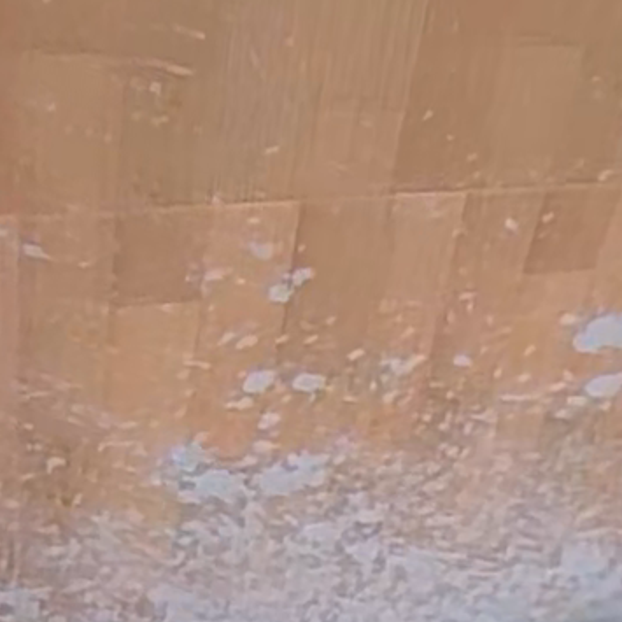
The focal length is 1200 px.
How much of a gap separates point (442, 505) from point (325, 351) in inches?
7.11

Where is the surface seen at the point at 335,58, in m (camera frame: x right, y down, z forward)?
(0.011, -0.123, 0.601)

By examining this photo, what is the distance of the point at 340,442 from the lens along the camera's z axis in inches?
29.73

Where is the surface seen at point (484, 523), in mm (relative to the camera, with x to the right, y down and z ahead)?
(122, 150, 851)

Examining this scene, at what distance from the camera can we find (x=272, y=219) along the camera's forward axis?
64.2 cm

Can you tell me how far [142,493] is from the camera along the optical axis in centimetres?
71.8

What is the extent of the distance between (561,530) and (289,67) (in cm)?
44.7

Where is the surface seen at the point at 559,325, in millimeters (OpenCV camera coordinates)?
(154, 9, 761)

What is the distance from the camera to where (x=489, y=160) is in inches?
26.46

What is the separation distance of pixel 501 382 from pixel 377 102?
230 millimetres

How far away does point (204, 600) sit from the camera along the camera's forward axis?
2.590ft

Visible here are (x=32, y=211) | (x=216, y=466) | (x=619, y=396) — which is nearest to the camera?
(x=32, y=211)

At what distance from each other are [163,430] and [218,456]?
44 mm

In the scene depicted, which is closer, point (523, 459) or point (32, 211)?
point (32, 211)

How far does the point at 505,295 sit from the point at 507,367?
0.188 feet

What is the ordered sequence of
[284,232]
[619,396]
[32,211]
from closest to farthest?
[32,211], [284,232], [619,396]

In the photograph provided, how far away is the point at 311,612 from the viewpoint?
2.729ft

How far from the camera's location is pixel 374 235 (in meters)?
0.674

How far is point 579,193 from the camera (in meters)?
0.708

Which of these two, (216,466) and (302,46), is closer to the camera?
(302,46)

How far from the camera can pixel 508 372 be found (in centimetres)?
77.2

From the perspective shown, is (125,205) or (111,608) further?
(111,608)

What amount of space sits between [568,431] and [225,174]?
0.340 m
